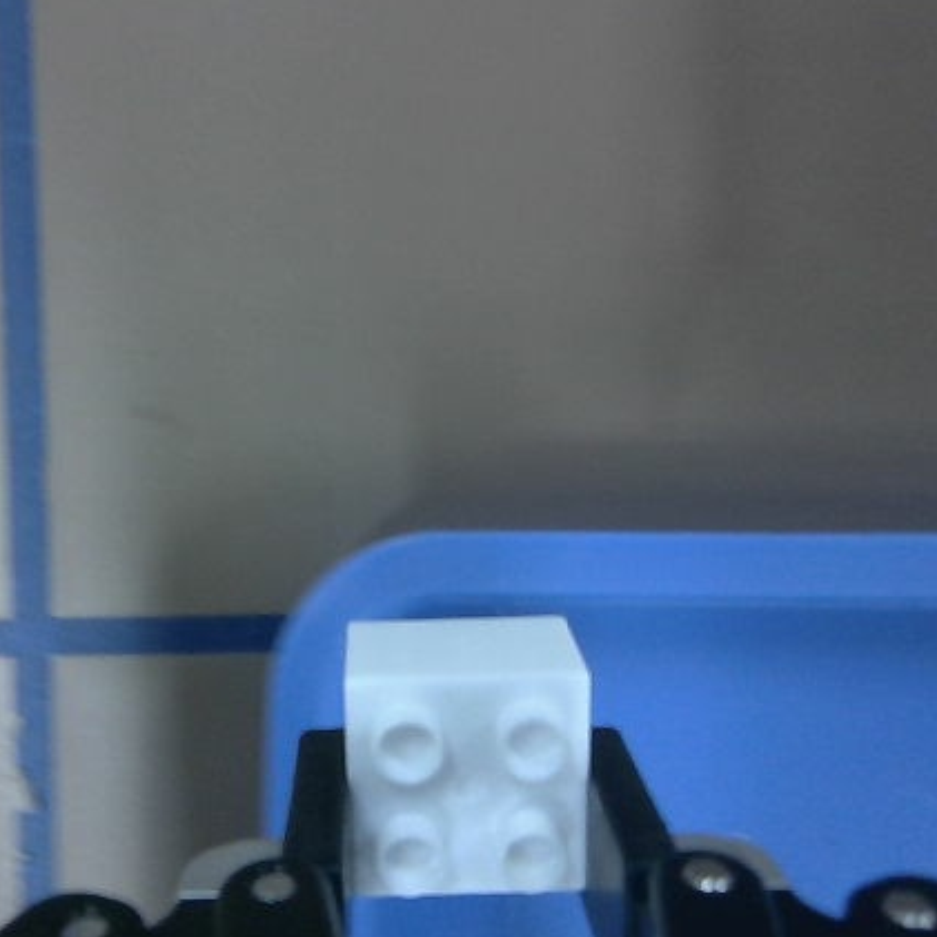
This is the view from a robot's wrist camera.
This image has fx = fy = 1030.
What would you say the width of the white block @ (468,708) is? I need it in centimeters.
3.2 cm.
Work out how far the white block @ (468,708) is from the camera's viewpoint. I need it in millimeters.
139 mm.
